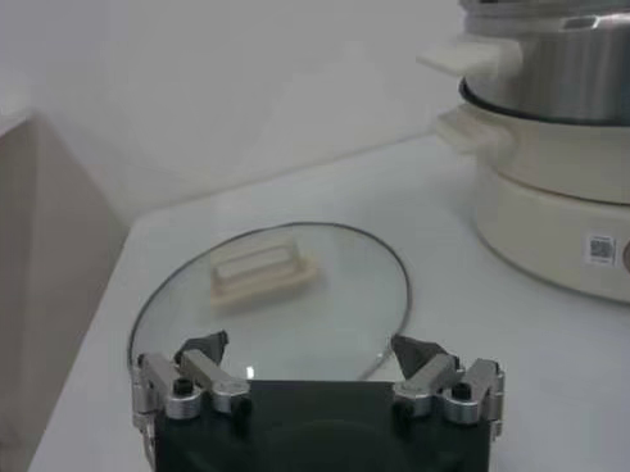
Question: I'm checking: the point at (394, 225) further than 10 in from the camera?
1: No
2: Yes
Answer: 2: Yes

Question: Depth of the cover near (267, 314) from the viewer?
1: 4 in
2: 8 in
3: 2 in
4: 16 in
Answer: 4: 16 in

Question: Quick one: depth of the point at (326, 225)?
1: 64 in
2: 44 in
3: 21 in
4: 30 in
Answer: 3: 21 in

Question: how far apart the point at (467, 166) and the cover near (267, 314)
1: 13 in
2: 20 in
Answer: 1: 13 in

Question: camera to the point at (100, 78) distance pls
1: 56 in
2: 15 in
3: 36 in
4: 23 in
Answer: 4: 23 in

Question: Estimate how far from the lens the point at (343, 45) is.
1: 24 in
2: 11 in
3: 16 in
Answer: 1: 24 in

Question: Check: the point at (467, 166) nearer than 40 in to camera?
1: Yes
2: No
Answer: 1: Yes

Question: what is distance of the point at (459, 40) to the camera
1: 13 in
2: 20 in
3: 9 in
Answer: 1: 13 in

